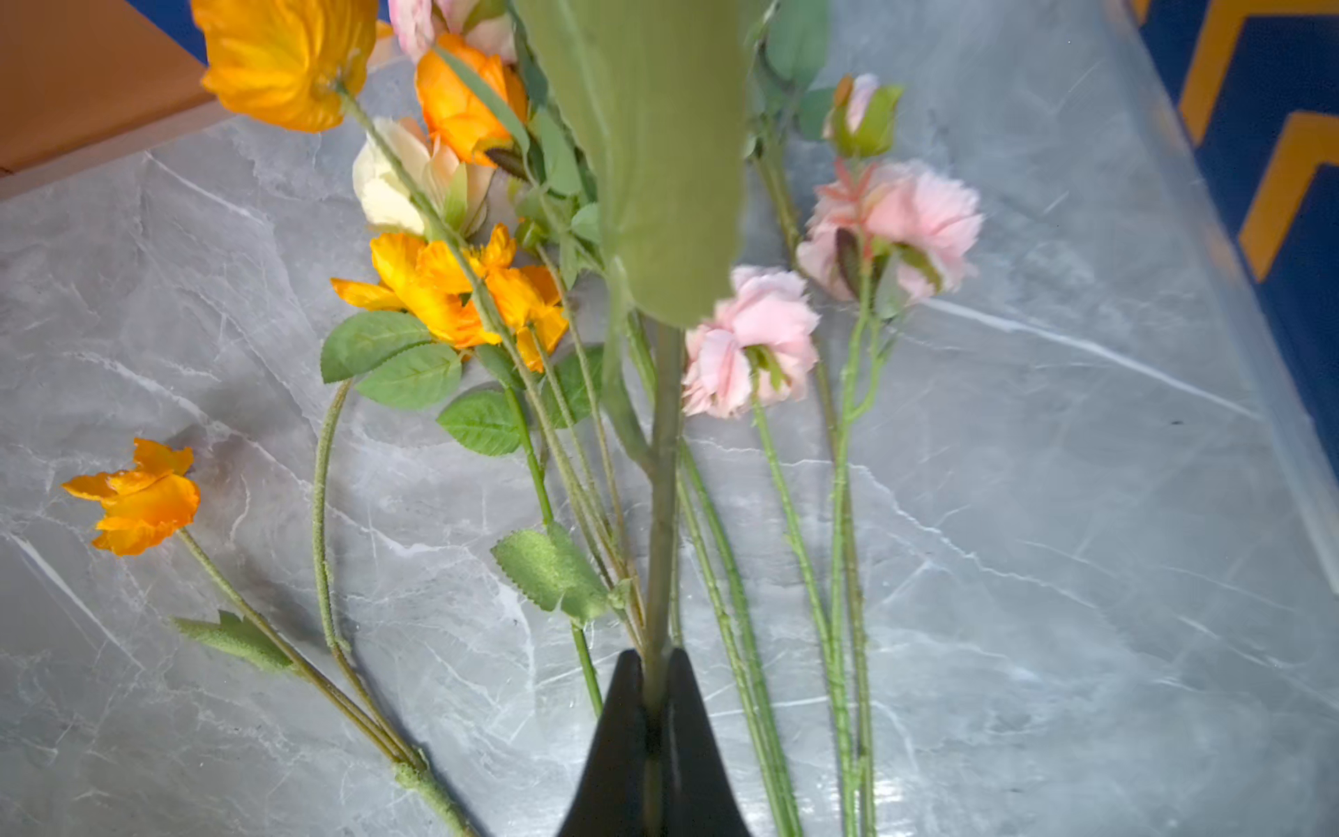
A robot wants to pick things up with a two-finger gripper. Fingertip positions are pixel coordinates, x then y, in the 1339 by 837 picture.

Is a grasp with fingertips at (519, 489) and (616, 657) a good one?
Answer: Yes

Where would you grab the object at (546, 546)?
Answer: [[522, 600], [614, 537]]

